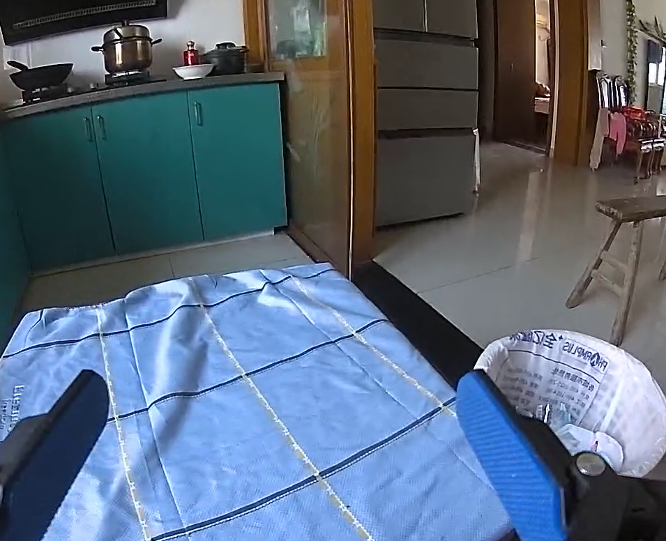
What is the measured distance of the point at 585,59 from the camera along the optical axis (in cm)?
333.5

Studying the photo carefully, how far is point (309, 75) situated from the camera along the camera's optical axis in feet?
5.207

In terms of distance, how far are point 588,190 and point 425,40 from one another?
2.052m

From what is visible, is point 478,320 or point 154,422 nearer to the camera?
point 154,422

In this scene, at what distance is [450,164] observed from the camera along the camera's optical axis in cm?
219.0

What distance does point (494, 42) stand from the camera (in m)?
4.298

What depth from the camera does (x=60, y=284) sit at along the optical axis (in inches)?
62.46

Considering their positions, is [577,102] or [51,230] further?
[577,102]

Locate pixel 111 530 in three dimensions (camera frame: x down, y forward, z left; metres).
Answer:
(0.221, 0.274, 0.175)

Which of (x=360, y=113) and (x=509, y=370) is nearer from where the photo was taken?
(x=509, y=370)

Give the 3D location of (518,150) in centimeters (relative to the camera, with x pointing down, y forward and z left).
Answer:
(-126.5, 424.4, -205.3)

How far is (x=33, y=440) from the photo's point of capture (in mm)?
68

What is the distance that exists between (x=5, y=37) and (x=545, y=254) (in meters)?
2.927

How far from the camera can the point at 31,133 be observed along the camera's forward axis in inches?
54.50

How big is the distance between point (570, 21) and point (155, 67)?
3.908 metres

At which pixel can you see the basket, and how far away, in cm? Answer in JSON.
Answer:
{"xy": [609, 399], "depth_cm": 51.7}

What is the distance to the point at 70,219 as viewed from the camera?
1.611 metres

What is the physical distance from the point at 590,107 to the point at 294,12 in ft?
11.460
